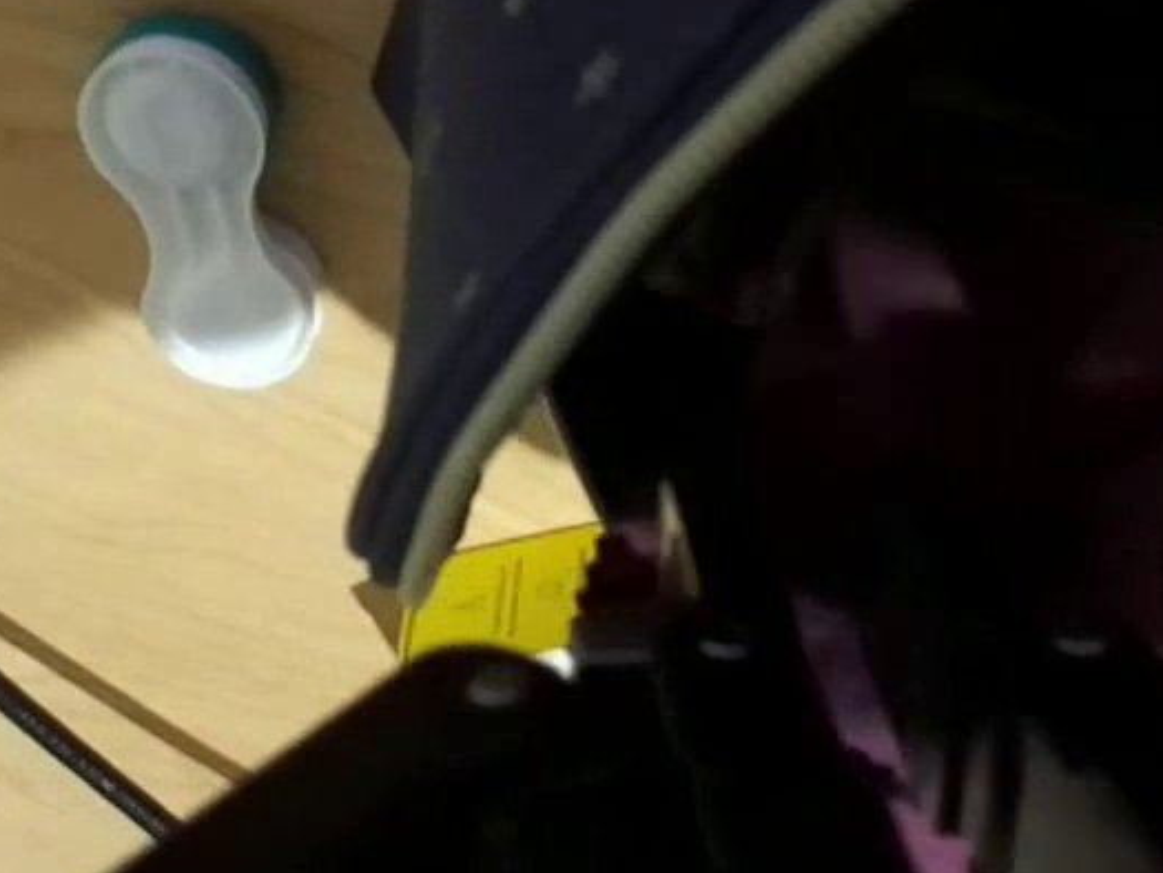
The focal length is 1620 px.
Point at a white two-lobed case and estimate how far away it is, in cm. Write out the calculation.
Pixel: (200, 218)
Opposite edges: (154, 17), (244, 392)
Apparent size = sqrt((244 - 154)**2 + (392 - 17)**2) = 386 px
Physical size ~ 6.6 cm
Distance = focal length * physical size / apparent size = 1620 * 6.6 / 386 = 27.7 cm
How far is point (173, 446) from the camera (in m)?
0.316
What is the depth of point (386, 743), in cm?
11.2
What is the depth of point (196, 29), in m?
0.253
